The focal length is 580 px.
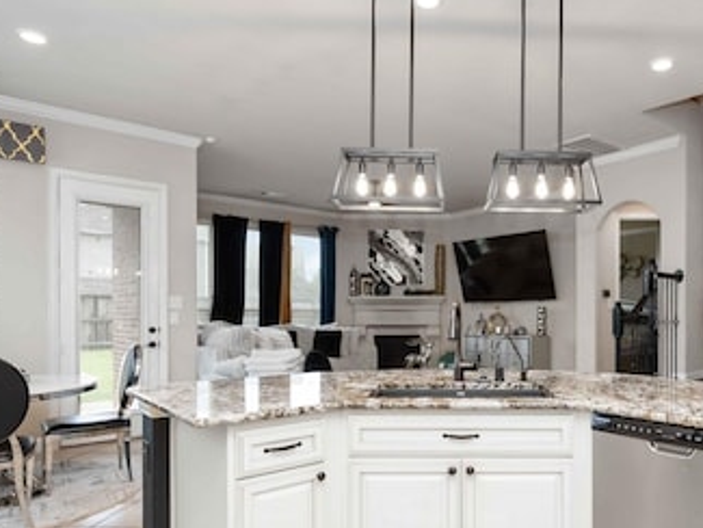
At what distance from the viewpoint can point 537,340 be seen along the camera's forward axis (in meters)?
7.56

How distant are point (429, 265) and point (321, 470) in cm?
755

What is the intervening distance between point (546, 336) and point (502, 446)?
600 centimetres

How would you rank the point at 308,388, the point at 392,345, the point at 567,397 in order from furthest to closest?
the point at 392,345
the point at 308,388
the point at 567,397

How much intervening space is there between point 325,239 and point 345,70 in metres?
5.35

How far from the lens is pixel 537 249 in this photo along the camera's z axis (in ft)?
25.1

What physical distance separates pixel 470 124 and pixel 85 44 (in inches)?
110

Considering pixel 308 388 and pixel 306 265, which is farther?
pixel 306 265

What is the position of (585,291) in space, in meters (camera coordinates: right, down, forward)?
(2.59, 0.29, 6.06)

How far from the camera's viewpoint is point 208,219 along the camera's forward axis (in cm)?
864

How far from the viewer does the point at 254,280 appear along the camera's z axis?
29.2 feet

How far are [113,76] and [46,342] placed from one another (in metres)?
2.18

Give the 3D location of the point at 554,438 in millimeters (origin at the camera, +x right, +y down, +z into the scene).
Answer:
(761, 649, 2025)

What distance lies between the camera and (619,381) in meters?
2.45

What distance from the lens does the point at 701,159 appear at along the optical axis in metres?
5.11

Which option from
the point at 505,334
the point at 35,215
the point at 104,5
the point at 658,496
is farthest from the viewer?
the point at 505,334

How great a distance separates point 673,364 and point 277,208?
599 cm

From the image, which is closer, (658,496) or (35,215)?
(658,496)

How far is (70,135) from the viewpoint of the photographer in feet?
18.0

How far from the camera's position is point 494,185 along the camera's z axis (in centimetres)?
265

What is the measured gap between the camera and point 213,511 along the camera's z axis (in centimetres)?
206

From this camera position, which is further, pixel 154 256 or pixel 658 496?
pixel 154 256

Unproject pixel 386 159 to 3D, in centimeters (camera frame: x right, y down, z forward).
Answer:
(18, -46, 268)
